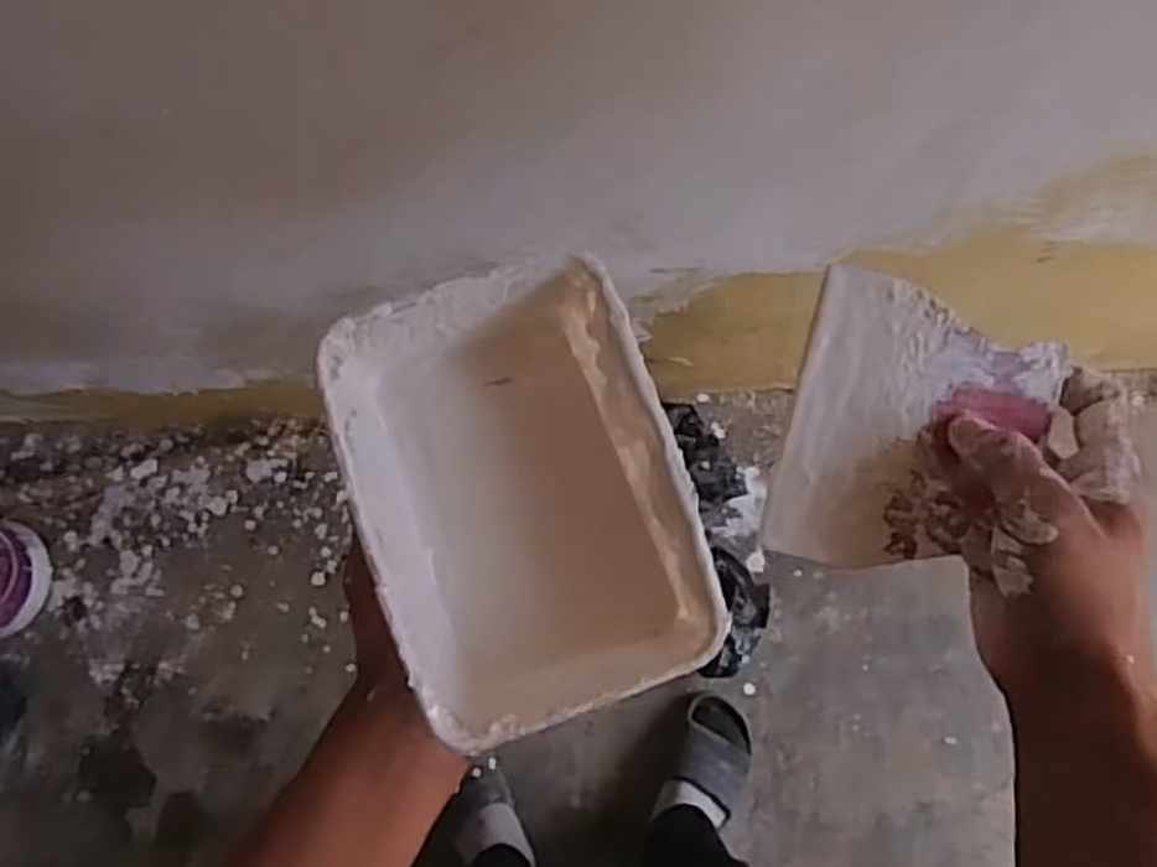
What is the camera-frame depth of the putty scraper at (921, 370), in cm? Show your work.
Edges: (915, 285), (841, 569)
Physical size across the line of sight ≈ 12.4 cm
Size in the image = sqrt((915 - 841)^2 + (569 - 285)^2) = 293 px
Focal length ≈ 920 px
Depth = focal length * physical size / size in the image = 920 * 12.4 / 293 = 38.9 cm
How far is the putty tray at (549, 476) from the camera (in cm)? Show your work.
Edges: (441, 283), (593, 709)
Physical size across the line of sight ≈ 18.9 cm
Size in the image = sqrt((593 - 441)^2 + (709 - 283)^2) = 452 px
Depth = focal length * physical size / size in the image = 920 * 18.9 / 452 = 38.5 cm
